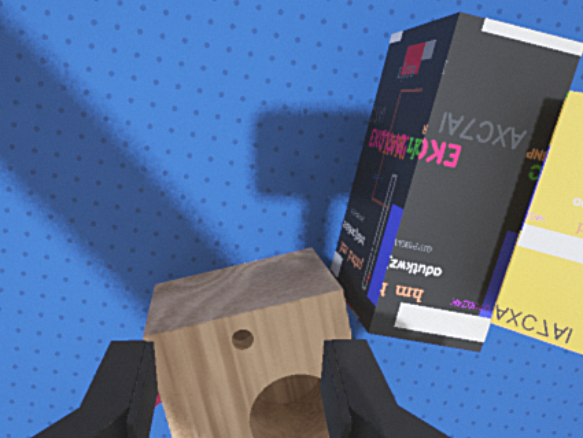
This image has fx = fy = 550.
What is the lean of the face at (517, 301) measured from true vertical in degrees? 55
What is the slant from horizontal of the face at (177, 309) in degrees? 90
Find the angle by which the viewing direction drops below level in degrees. 74
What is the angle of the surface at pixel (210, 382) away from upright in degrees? 90
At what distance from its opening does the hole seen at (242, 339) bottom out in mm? 9
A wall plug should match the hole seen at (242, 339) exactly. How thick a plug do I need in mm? 9
